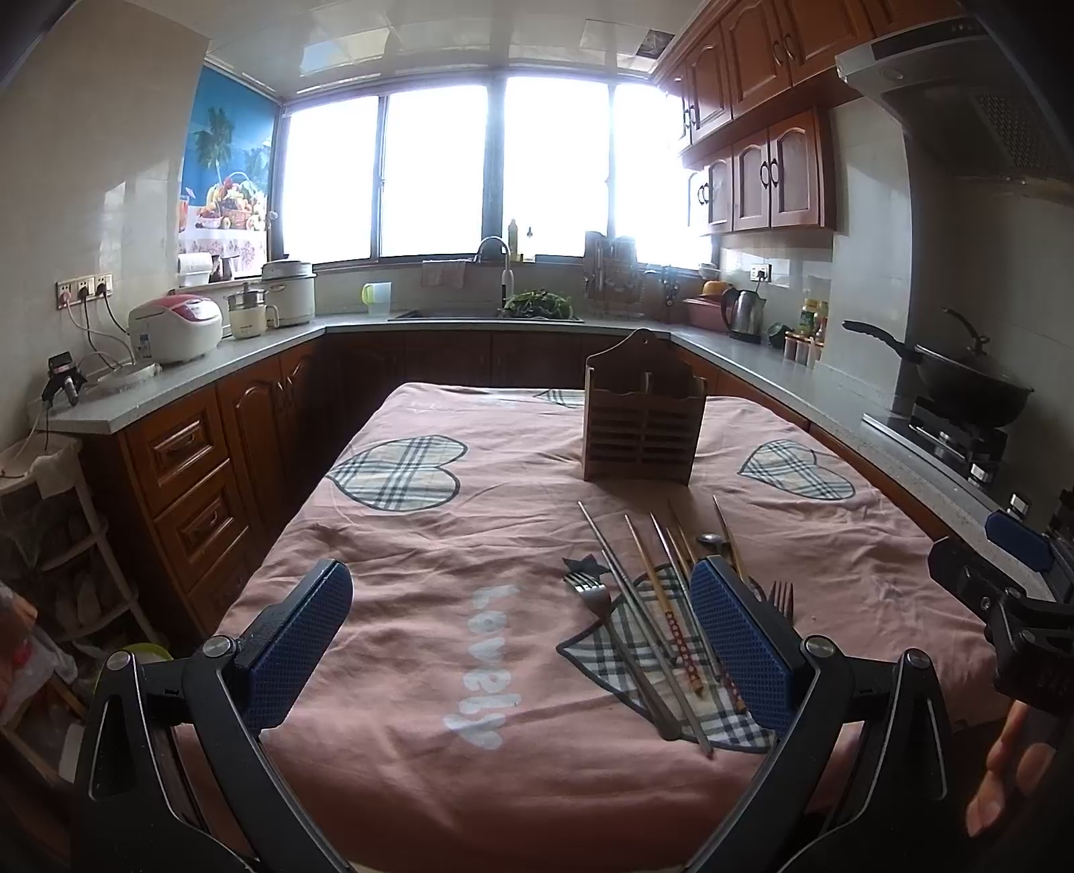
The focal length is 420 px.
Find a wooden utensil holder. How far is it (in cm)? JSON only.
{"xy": [643, 395], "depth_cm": 46.6}
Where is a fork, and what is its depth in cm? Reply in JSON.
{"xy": [595, 592], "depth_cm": 32.1}
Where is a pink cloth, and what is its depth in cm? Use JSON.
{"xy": [442, 738], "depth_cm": 19.5}
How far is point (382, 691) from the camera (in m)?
0.225
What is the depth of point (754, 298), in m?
1.481
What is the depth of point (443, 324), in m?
1.538
